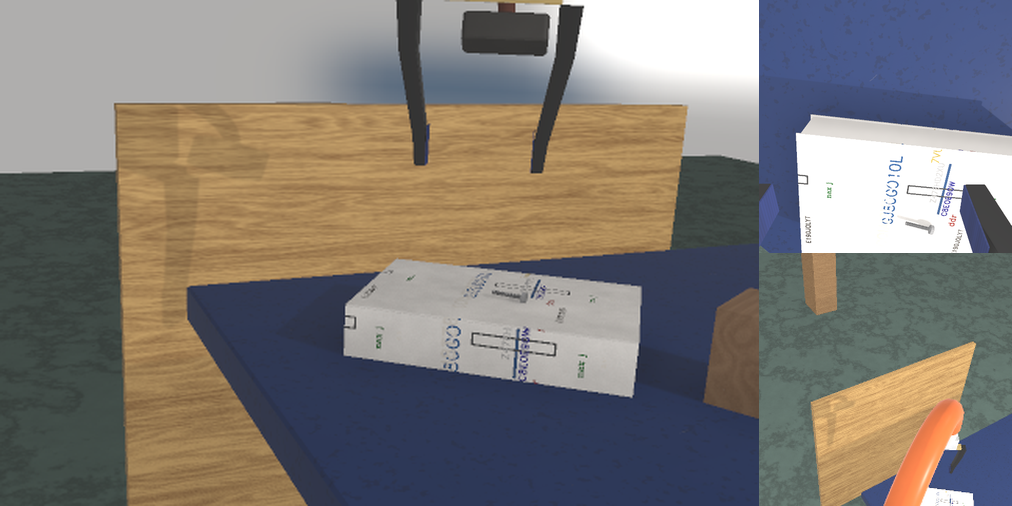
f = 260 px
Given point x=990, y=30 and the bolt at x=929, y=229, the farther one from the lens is the bolt at x=929, y=229.
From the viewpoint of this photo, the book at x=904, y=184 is 19.3cm away.
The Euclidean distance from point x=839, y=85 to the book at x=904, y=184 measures 9.0cm.
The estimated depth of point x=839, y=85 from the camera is 19.8cm.
